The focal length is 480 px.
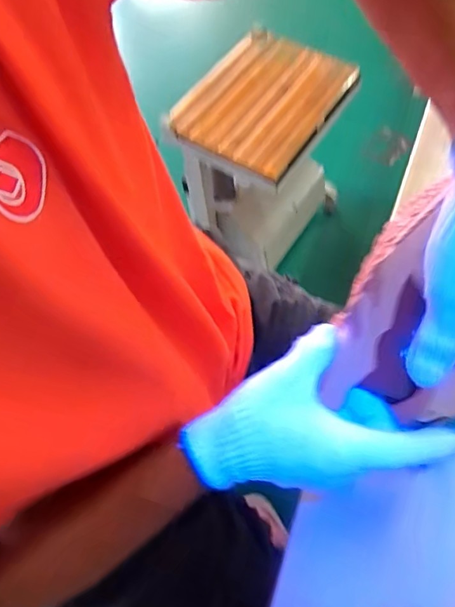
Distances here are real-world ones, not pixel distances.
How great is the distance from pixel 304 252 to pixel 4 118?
125.7 centimetres

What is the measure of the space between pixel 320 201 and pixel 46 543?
1.227 metres

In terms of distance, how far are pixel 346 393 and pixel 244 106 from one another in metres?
0.799

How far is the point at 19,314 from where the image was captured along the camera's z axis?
0.242 meters

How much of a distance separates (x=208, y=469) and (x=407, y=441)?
0.465ft

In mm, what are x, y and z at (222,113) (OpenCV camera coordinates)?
(-9, -398, 1004)

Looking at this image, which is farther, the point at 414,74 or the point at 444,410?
the point at 444,410

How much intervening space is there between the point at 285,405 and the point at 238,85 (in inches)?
34.81

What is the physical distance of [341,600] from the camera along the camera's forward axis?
37.7 centimetres

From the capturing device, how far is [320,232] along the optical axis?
1440 mm

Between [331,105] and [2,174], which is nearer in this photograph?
[2,174]

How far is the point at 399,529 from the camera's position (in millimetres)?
399

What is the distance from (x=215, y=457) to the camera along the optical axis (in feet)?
1.146

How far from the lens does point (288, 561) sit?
39.7 cm

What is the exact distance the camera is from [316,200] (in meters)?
1.412

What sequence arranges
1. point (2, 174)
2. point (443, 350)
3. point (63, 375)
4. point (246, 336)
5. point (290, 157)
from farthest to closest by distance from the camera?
point (290, 157)
point (246, 336)
point (443, 350)
point (63, 375)
point (2, 174)

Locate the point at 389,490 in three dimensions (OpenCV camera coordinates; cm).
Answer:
(14.1, 16.1, 41.2)

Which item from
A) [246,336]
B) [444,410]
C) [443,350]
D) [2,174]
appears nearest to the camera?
[2,174]

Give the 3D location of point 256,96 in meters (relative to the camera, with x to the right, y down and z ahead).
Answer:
(0.063, -0.442, 1.017)

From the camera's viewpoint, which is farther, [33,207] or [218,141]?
[218,141]

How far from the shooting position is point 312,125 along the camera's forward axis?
98.1 centimetres

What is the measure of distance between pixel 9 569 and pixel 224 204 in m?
0.920

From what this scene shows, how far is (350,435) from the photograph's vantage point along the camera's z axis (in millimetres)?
332
